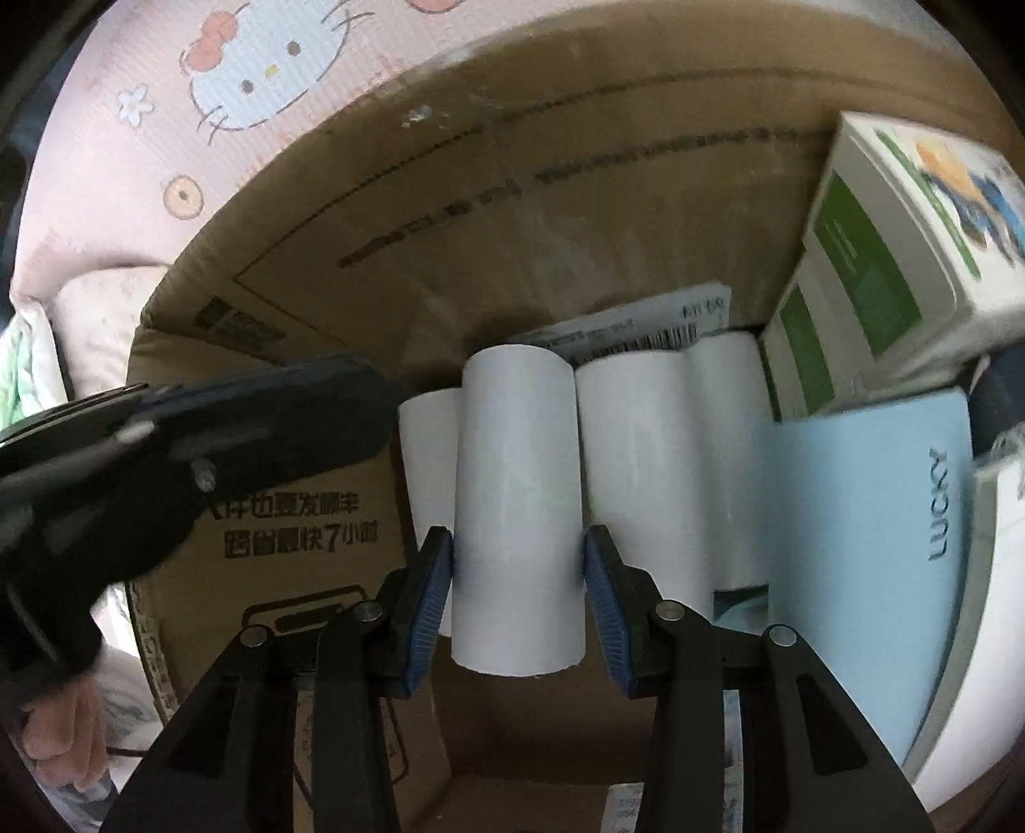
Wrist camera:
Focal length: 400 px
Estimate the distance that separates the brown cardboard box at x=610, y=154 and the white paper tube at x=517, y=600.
4 inches

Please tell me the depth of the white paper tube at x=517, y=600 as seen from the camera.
4 inches

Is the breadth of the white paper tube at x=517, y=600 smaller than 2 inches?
Yes

